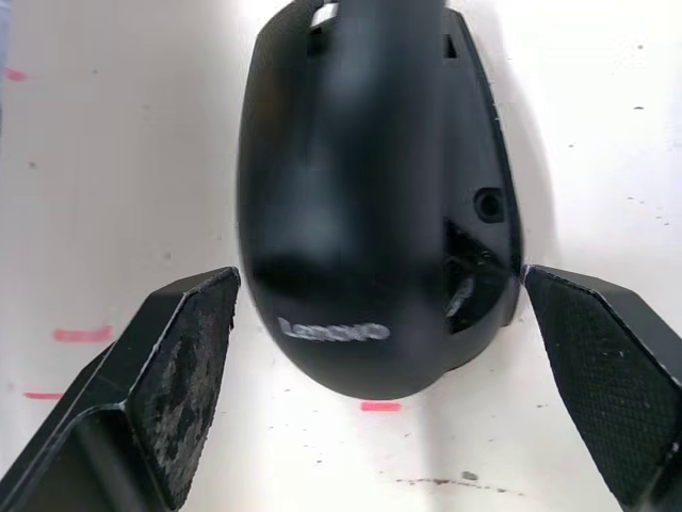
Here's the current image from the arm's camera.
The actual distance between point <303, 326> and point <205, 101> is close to four inches.
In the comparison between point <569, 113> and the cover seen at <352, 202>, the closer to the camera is the cover seen at <352, 202>.
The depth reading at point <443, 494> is five inches.
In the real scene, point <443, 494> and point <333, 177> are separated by four inches, point to point.
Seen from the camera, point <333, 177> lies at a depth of three inches.
